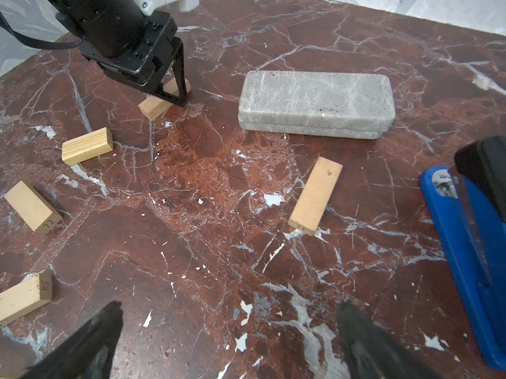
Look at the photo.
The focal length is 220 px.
Q: With the pale wood block at <22, 298> as the goal, is the required motion of the grooved pale block at <153, 106> to the left or to the right in the image?
A: left
Q: The blue stapler is the target. Which way does the pale wood block at <22, 298> have to move in the image to reach it, right or left?
A: right
Q: Looking from the blue stapler in the image, is the pale wood block at <22, 298> up or down?
A: down
